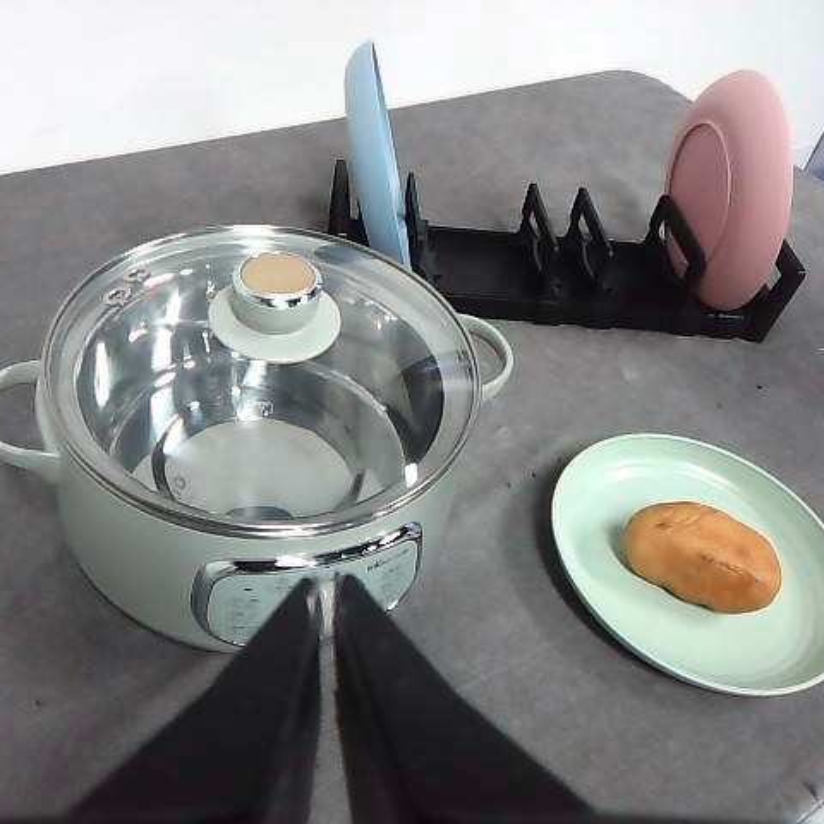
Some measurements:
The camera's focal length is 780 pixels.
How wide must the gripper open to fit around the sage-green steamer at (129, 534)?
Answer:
Approximately 246 mm.
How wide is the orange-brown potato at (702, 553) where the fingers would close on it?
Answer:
Approximately 62 mm.
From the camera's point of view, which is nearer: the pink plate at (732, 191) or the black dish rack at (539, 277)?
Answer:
The pink plate.
